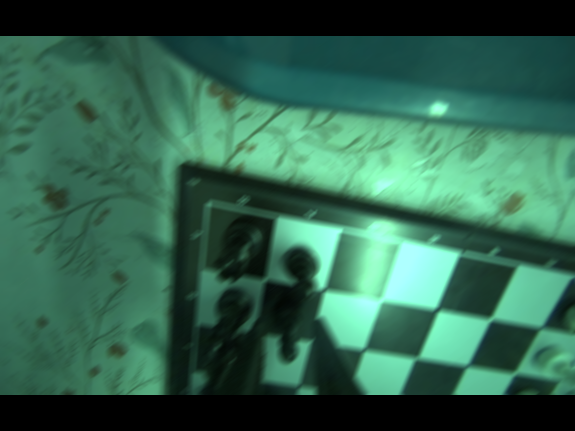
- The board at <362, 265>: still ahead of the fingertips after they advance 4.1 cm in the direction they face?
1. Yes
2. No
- 2
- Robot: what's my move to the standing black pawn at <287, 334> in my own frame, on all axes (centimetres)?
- right by 0.1 cm, down by 0.1 cm, back by 0.0 cm
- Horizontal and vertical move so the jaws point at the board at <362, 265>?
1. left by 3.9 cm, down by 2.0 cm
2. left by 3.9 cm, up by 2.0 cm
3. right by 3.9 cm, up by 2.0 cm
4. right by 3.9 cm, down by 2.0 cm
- 3
